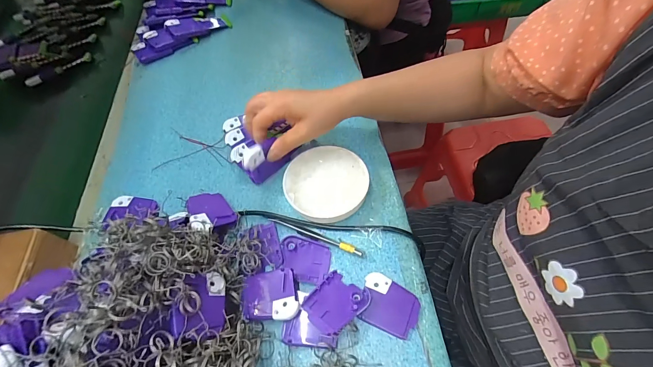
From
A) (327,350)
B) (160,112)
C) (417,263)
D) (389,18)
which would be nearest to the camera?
(327,350)

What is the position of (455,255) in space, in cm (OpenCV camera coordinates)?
(19.7, 11.0, 46.8)

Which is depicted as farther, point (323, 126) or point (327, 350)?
point (323, 126)

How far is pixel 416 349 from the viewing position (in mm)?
307

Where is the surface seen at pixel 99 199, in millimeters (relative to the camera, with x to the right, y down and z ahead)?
(-320, 22, 430)

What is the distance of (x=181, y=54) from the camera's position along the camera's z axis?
1.933ft

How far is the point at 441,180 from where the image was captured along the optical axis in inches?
47.15

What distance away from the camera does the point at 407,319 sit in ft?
1.039

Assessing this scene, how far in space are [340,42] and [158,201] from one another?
41.7cm

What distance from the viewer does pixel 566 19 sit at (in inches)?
10.97

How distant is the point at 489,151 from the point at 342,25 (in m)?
0.469

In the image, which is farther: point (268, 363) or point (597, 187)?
point (268, 363)

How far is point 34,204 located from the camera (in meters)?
0.659

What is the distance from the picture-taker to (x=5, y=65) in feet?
1.900

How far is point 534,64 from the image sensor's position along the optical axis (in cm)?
30.0

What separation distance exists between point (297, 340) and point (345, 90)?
28.3cm

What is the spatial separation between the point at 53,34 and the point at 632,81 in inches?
36.69

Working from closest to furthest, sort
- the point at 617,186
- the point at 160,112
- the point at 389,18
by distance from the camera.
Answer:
the point at 617,186 < the point at 160,112 < the point at 389,18

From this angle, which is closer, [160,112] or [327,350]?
[327,350]

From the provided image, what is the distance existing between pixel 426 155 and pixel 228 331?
0.949 metres

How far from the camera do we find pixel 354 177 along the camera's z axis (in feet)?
1.307

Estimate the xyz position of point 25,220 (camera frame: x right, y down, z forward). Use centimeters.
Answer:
(-65.1, 8.0, 66.3)

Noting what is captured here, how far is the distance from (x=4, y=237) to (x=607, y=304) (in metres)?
0.577
